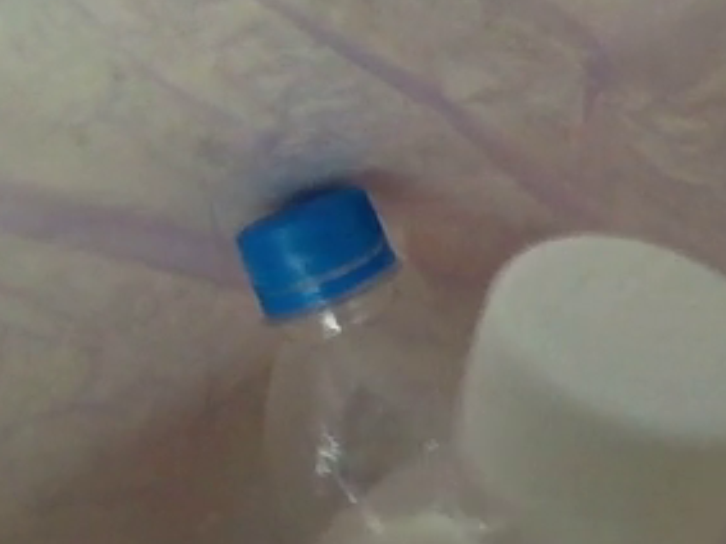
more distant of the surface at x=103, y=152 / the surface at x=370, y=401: surface at x=370, y=401
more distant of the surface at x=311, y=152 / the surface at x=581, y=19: surface at x=311, y=152
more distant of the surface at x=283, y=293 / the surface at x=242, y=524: surface at x=242, y=524
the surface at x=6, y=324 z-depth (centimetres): 21
